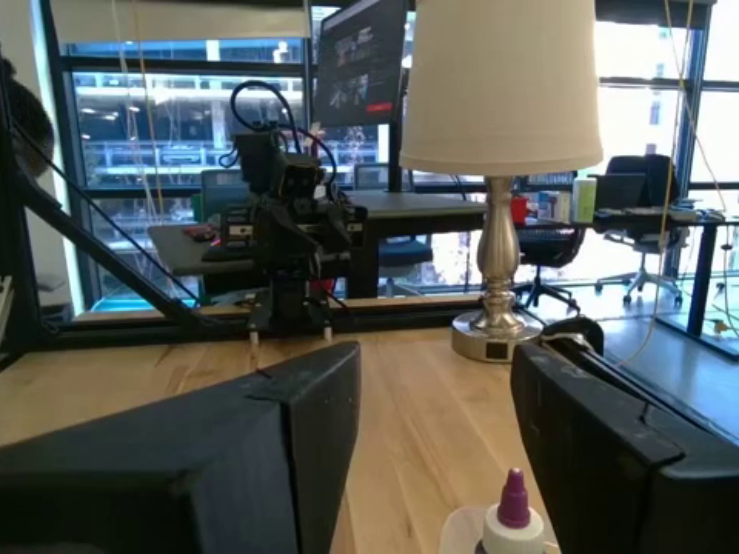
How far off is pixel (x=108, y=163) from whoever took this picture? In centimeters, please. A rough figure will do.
Around 332 centimeters.
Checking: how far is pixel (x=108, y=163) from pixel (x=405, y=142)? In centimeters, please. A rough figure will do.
Around 325 centimeters.
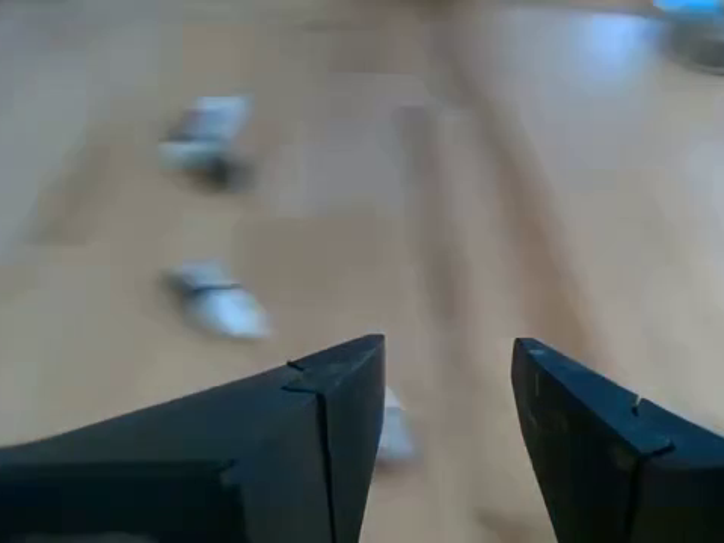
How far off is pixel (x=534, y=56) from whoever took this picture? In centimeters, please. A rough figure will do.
Around 42 centimeters.
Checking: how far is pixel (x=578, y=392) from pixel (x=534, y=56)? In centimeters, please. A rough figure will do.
Around 42 centimeters.
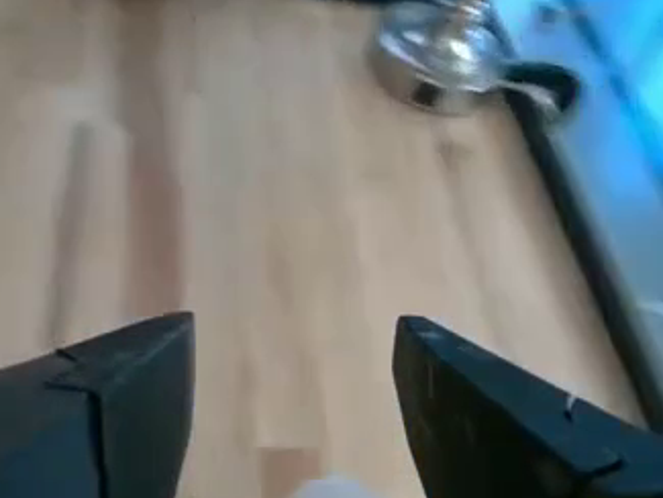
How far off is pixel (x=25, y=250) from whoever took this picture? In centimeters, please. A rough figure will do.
Around 40 centimeters.
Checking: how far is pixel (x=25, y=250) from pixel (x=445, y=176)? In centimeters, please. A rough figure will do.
Around 34 centimeters.
